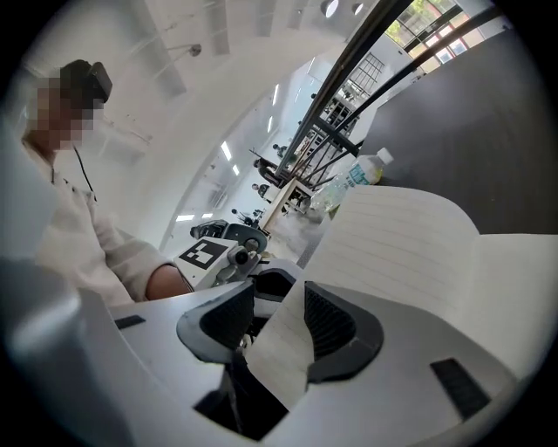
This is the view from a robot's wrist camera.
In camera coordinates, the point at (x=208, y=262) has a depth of 14.2 cm.
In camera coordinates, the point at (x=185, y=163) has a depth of 191.1 cm.
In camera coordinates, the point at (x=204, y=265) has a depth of 13.7 cm.
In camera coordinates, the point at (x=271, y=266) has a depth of 16.6 cm.
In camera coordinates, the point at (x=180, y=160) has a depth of 188.7 cm.
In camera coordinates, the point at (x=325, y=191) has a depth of 32.5 cm.
